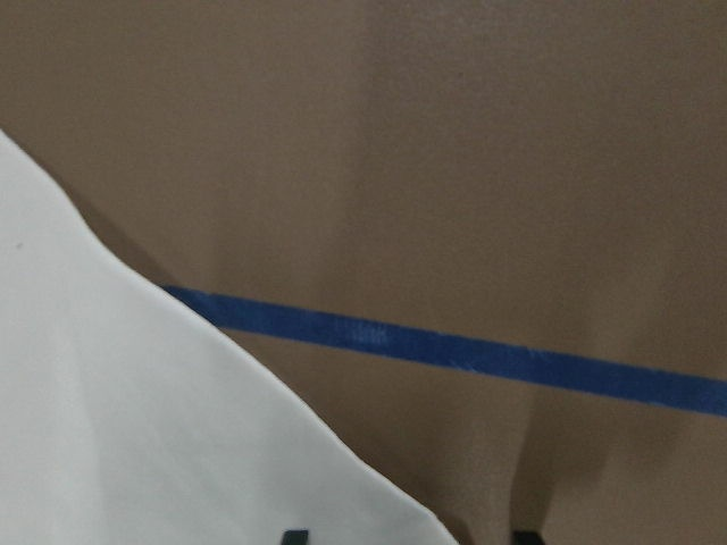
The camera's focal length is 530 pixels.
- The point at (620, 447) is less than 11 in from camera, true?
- yep
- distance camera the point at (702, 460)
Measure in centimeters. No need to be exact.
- 15 cm
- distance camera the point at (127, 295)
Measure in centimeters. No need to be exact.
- 16 cm
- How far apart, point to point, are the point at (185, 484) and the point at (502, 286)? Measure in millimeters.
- 116 mm
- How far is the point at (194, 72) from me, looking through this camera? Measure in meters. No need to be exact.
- 0.15 m
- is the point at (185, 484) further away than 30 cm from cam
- nope
